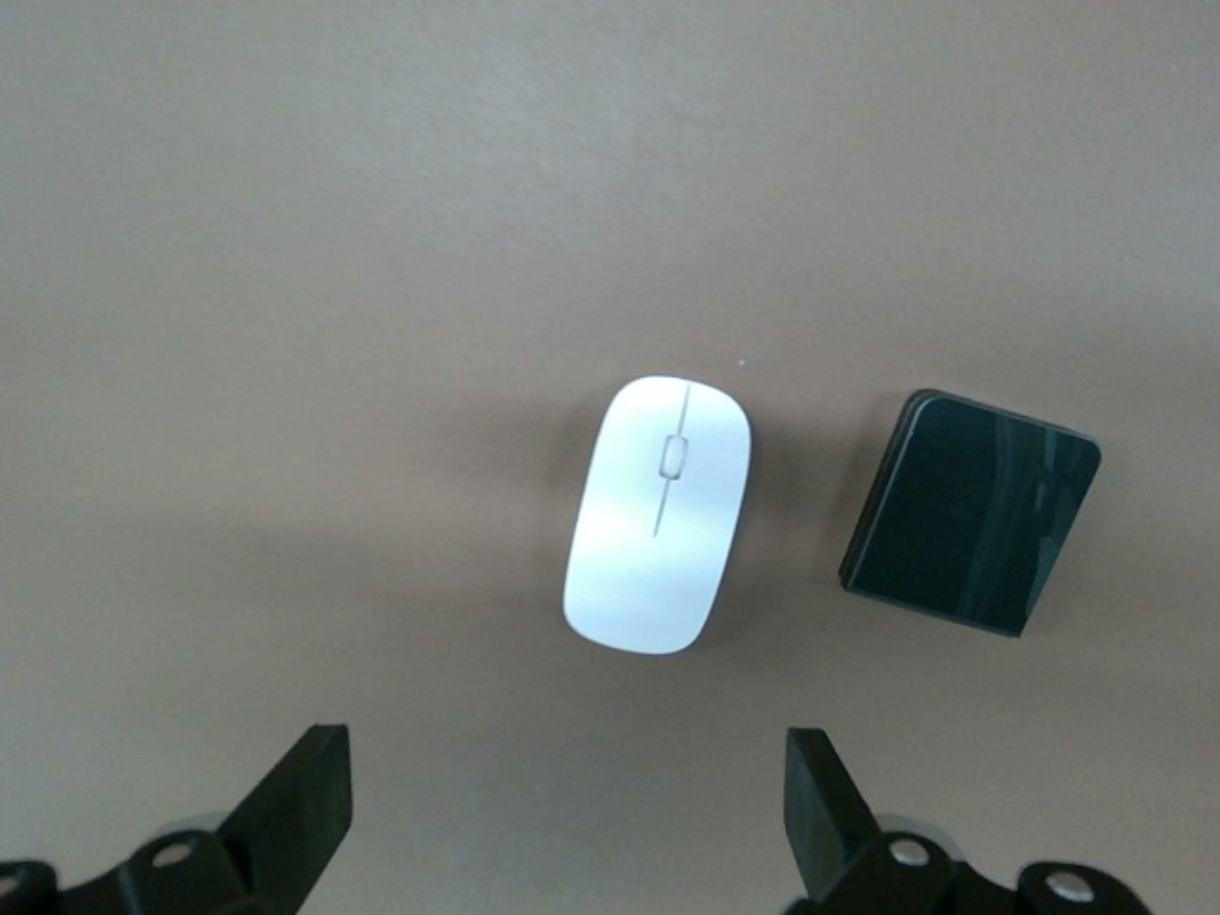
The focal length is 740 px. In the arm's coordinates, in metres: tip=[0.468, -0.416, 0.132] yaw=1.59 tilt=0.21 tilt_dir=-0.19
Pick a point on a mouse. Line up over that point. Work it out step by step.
Mouse: pixel (662, 496)
Where the gripper would land: (603, 533)
Offset right in the image ≈ 0.023 m
Offset up in the image ≈ 0.016 m
Image right, in the arm's axes = (cos(yaw), sin(yaw)) = (cos(1.59), sin(1.59)) = (-0.019, 1.000)
Image up, in the arm's axes = (-sin(yaw), cos(yaw)) = (-1.000, -0.019)
Move = offset right * image right + offset up * image up = 0.023 * (-0.019, 1.000) + 0.016 * (-1.000, -0.019) = (-0.016, 0.023) m
Target = tip + move = (0.468, -0.416) + (-0.016, 0.023) = (0.452, -0.393) m
Distance to move = sqrt((-0.016)^2 + 0.023^2) = 0.028 m
Lined up before the move (within 0.02 m)? 0.028 >= 0.02, so no
